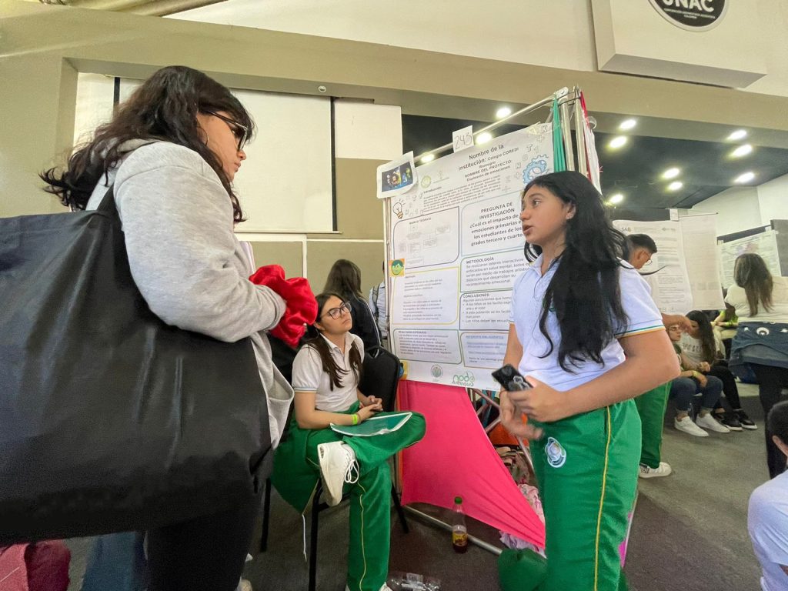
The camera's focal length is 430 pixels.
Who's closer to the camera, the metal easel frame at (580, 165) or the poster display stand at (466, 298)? metal easel frame
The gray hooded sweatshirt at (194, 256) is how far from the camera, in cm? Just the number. 82
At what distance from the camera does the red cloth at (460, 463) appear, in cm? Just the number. 207
